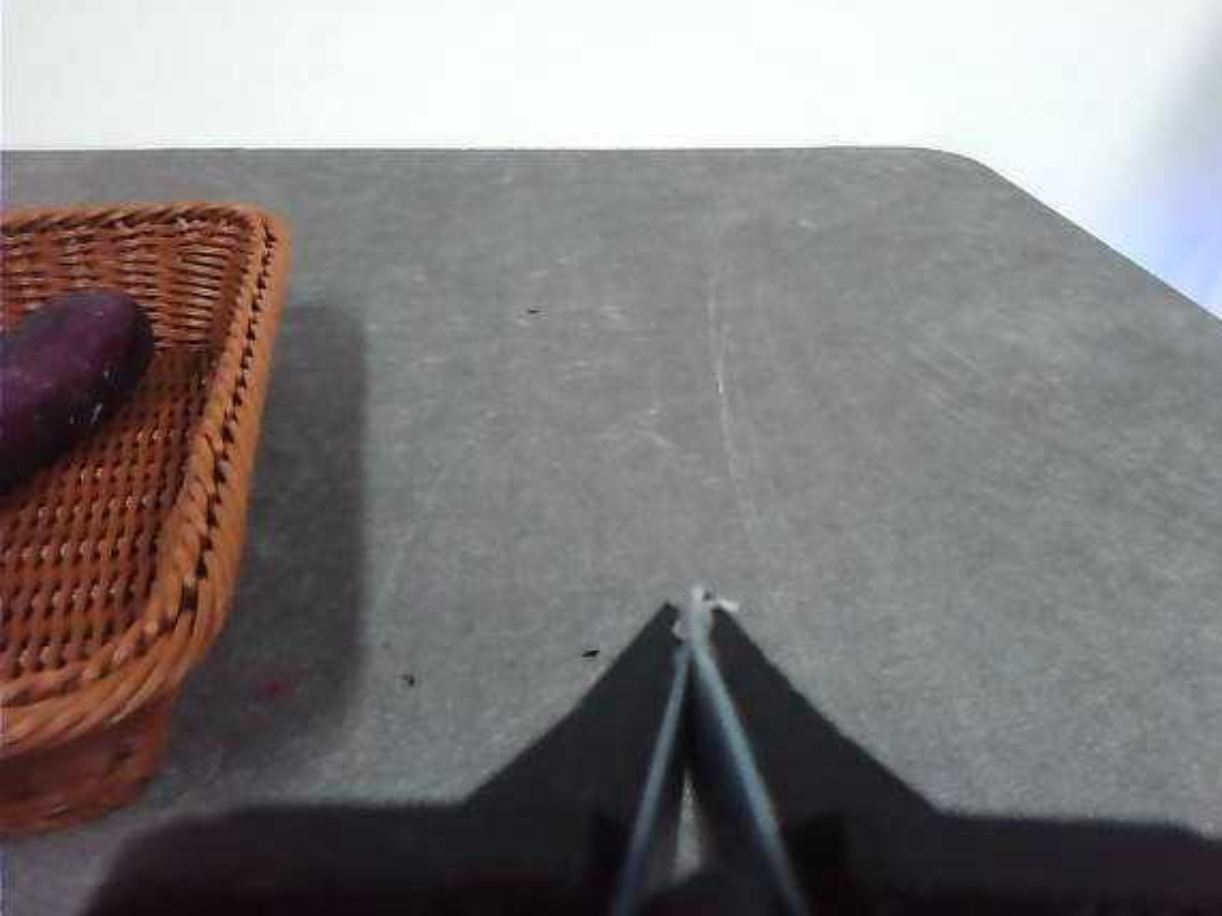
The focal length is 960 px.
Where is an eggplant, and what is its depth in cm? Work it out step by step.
Location: (78, 354)
Endpoints: (17, 323), (93, 429)
Size in pixels = √((93 - 17)² + (429 - 323)²) = 130 px
True size ≈ 4.5 cm
Distance = focal length × true size / size in pixels = 960 × 4.5 / 130 = 33.2 cm
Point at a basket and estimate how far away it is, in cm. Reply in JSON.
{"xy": [120, 542], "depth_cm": 31.0}
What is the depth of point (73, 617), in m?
0.282
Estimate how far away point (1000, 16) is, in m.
0.736
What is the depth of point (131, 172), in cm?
63.2
